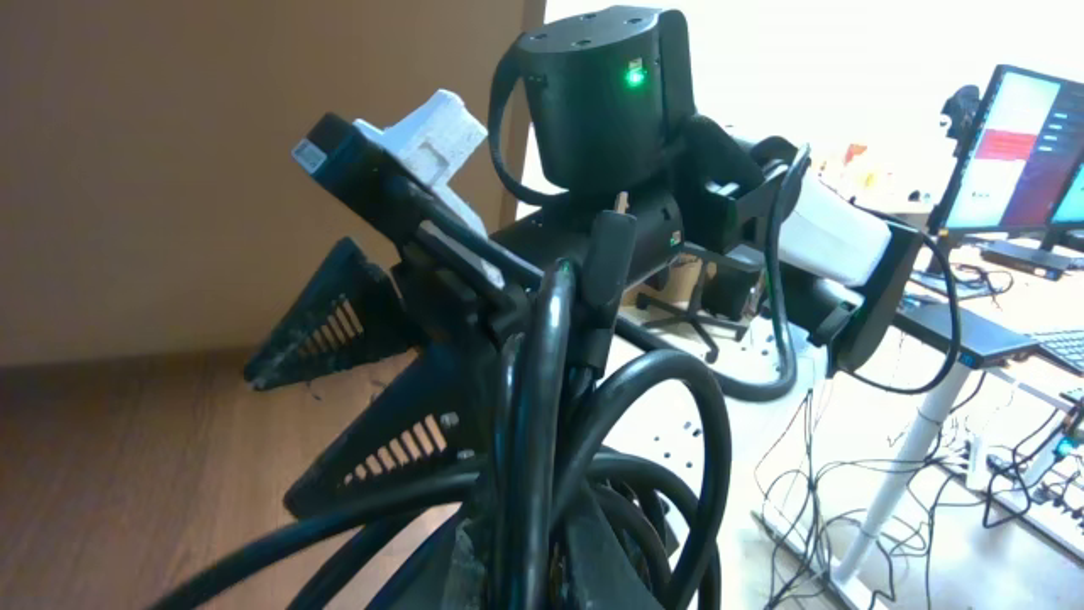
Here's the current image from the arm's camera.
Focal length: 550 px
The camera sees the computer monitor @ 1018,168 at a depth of 1224 millimetres.
